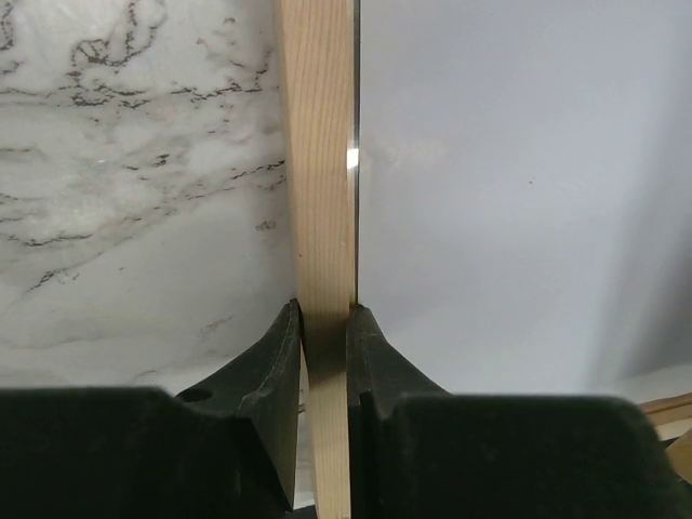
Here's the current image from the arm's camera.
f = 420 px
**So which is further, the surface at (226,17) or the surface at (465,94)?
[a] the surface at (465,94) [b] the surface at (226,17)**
[a] the surface at (465,94)

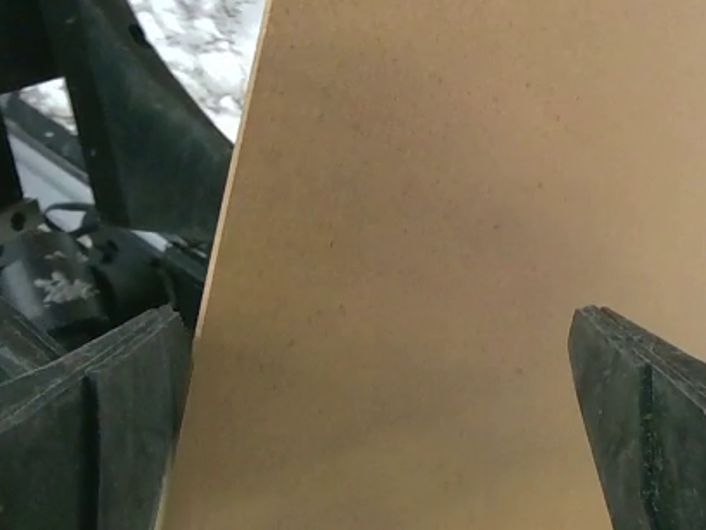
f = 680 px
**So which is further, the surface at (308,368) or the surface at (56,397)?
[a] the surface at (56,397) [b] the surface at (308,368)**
[b] the surface at (308,368)

